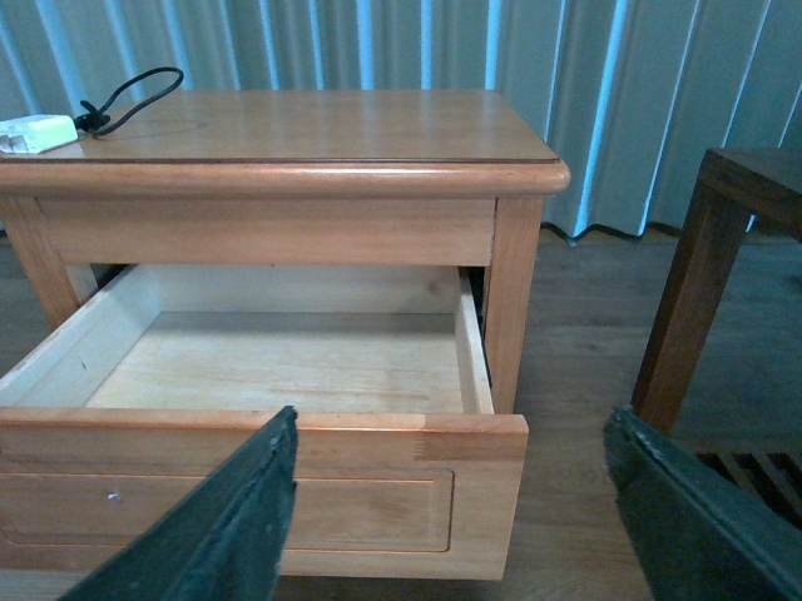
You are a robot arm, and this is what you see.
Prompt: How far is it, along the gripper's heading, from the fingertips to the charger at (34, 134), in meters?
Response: 0.329 m along the approach axis.

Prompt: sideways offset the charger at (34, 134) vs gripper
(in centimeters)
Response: Something like 29.9 cm to the left.

